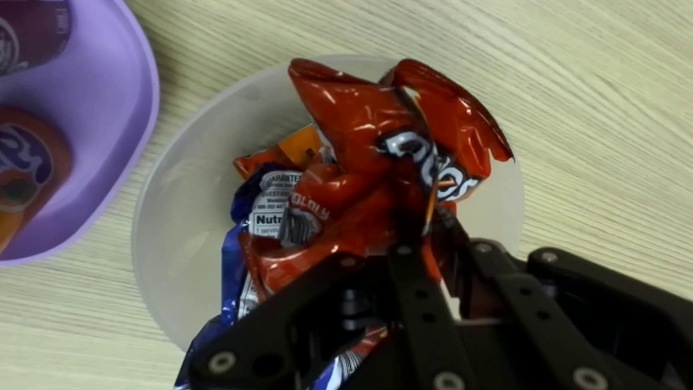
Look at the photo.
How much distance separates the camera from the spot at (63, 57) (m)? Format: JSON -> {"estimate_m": 0.212}
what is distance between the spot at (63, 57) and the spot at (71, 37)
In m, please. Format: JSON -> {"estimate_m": 0.012}
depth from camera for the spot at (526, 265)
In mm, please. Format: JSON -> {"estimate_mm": 125}
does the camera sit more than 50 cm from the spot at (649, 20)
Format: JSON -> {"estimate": false}
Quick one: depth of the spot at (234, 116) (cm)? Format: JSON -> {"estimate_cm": 19.3}
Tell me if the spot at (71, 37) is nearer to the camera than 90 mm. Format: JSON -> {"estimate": false}
